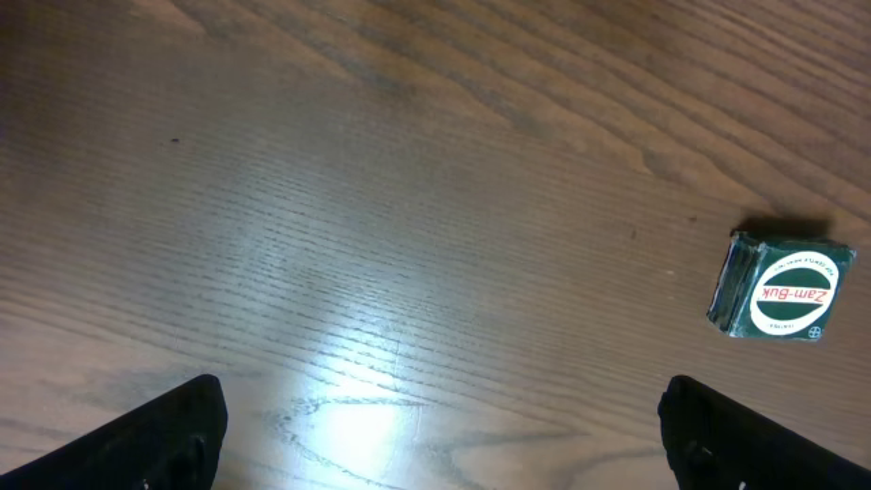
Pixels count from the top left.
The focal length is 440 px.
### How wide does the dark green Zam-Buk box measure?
~6.6cm.

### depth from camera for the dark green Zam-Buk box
~25.8cm.

